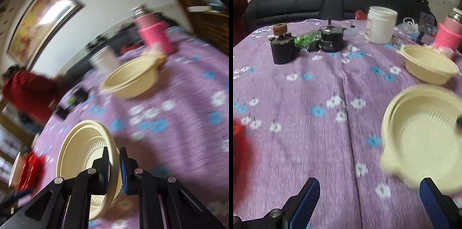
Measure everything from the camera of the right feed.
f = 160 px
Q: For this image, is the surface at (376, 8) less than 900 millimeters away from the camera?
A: Yes.
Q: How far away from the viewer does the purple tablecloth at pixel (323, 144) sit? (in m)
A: 0.212 meters.
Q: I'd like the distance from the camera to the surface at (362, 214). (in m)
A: 0.153 meters.
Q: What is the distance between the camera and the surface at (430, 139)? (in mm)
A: 200 millimeters.
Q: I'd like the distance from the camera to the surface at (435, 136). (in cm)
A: 20.3 centimeters.
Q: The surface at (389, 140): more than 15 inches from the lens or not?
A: No.
